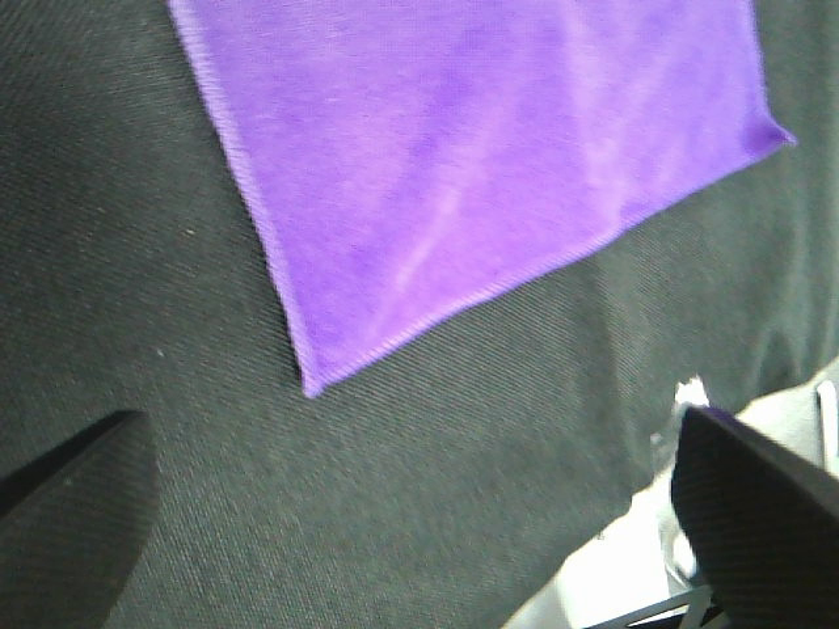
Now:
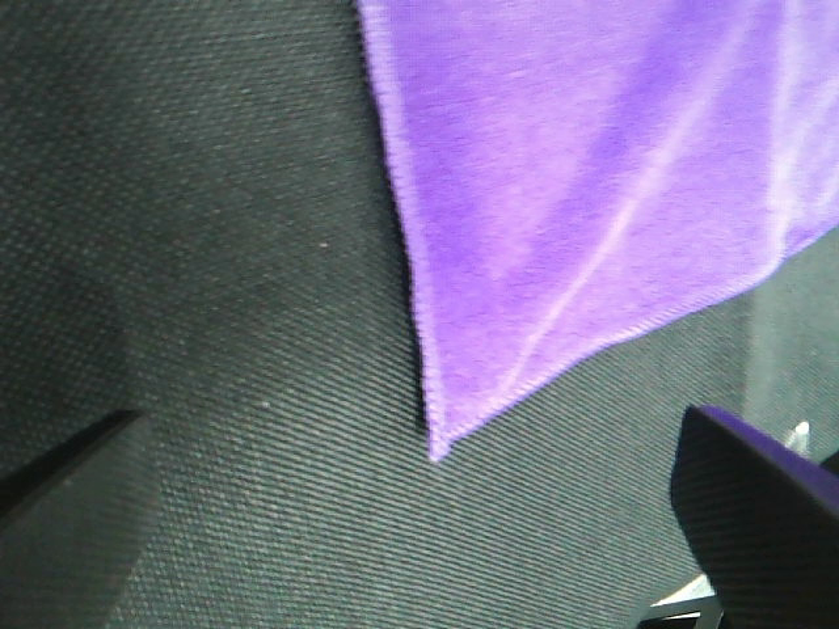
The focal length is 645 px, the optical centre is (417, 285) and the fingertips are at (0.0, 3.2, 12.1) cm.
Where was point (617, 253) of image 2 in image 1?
[455, 231]
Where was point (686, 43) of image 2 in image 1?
[475, 65]
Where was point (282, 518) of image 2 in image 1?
[188, 446]
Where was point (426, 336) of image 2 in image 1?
[288, 298]
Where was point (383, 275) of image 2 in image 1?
[245, 254]
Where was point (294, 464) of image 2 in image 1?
[192, 402]
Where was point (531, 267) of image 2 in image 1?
[375, 244]
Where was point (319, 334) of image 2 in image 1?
[197, 300]
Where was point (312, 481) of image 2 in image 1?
[210, 417]
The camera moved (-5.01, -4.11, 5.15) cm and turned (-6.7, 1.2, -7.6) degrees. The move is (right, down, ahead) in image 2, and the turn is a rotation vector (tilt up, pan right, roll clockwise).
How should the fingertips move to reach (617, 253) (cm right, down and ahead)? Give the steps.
Match in image 1: (455, 231)
Lens distortion: small
Without the rotation = (455, 231) rotated by (6.7, -1.2, 7.6) degrees = (454, 159)
Shift in x = 454 - 617 = -163 px
Pixels from centre = 454 - 417 = 37 px
Depth = (focal length * move right - pixels from centre * move ahead) / shift = (645 * (-5.01) - 37 * 5.15) / (-163) = (-3231.45 - 190.55) / (-163) = -3422 / (-163) = 21.0 cm
Right of the camera = (x - centre x) * depth / focal length = (617 - 417) * 21.0 / 645 = 6.5 cm
Down from the camera = (y - centre y) * depth / focal length = (253 - 285) * 21.0 / 645 = -1.0 cm
Offset = (right, down, depth) - fingertips = (6.5, -1.0, 21.0) - (0.0, 3.2, 12.1) = (6.5, -4.2, 8.9) cm
Between the fingers? no
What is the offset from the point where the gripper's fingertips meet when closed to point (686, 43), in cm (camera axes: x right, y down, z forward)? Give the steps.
Match in image 1: (475, 65)
Lens distortion: small
Without the rotation = (475, 65) rotated by (6.7, -1.2, 7.6) degrees = (499, -13)
Shift in x = 499 - 686 = -187 px
Pixels from centre = 499 - 417 = 82 px
Depth = (focal length * move right - pixels from centre * move ahead) / shift = (645 * (-5.01) - 82 * 5.15) / (-187) = (-3231.45 - 422.3) / (-187) = -3653.75 / (-187) = 19.5 cm
Right of the camera ~ 8.0 cm
Down from the camera ~ -7.2 cm
Offset = (right, down, depth) - fingertips = (8.0, -7.2, 19.5) - (0.0, 3.2, 12.1) = (8.0, -10.4, 7.4) cm
Between the fingers? no
